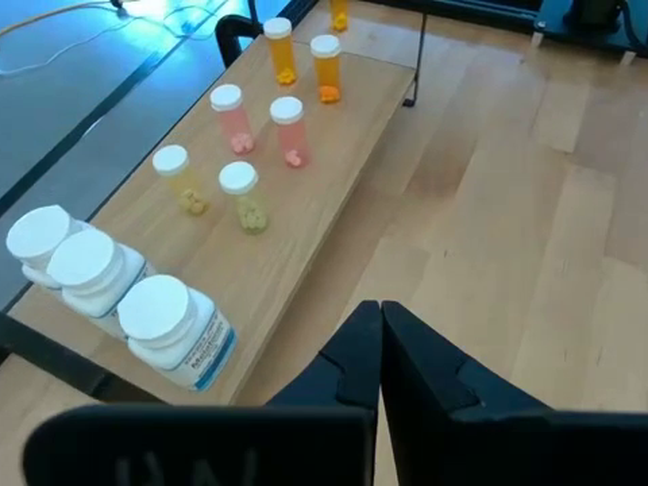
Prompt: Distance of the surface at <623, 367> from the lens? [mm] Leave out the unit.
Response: 329

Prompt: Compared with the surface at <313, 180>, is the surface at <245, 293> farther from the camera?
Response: nope

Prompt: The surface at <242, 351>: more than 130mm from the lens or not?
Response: yep

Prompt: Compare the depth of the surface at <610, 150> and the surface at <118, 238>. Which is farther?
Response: surface at <610, 150>

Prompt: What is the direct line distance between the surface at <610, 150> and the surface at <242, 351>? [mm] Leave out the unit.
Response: 436

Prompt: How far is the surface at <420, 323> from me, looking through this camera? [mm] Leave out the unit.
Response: 88

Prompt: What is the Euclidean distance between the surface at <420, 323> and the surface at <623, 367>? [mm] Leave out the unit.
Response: 332

